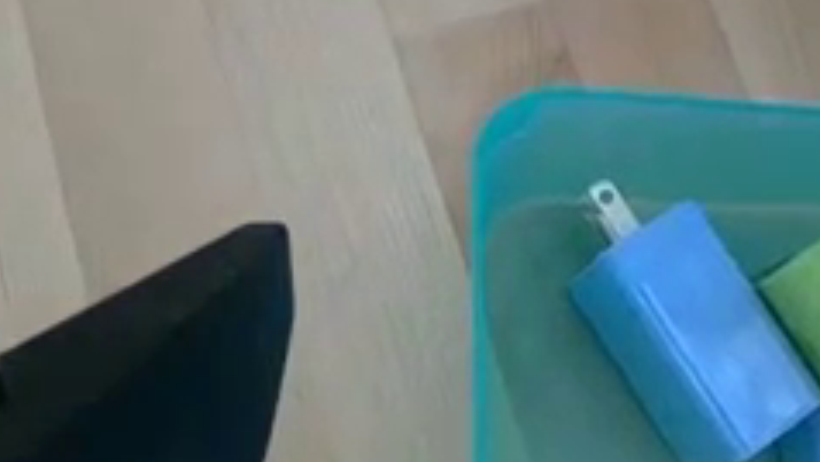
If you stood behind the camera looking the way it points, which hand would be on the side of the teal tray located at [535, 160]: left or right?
Right.
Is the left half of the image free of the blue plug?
Yes.
